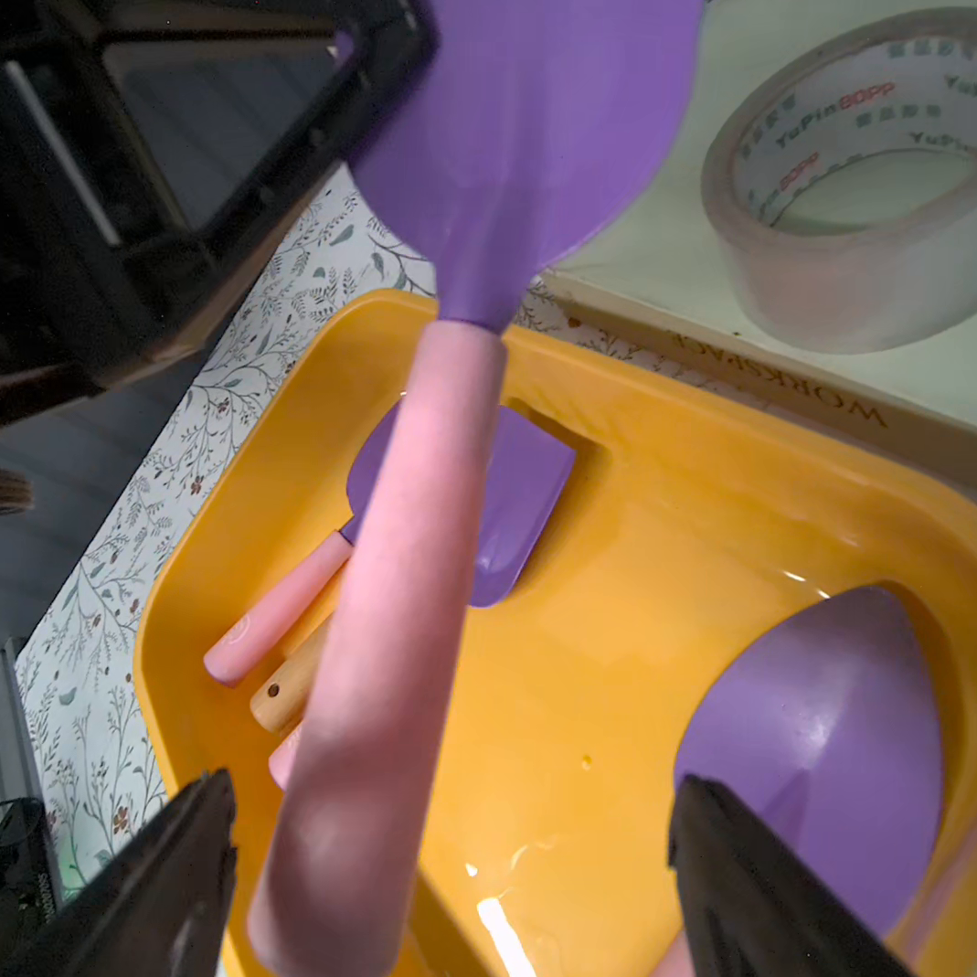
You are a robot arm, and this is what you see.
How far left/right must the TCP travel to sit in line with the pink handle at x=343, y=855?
left 1.7 centimetres

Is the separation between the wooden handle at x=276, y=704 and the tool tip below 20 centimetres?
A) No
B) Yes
A) No

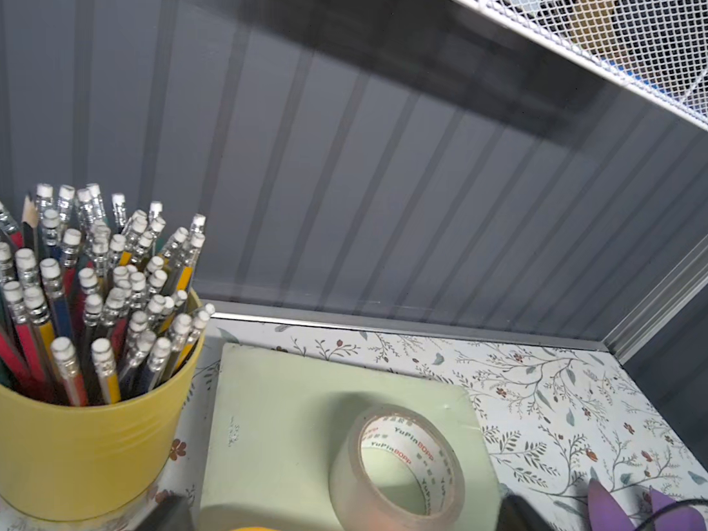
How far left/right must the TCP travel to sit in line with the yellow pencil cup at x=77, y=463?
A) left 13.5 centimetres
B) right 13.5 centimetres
A) left 13.5 centimetres

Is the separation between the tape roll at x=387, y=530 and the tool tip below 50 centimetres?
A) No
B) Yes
B) Yes

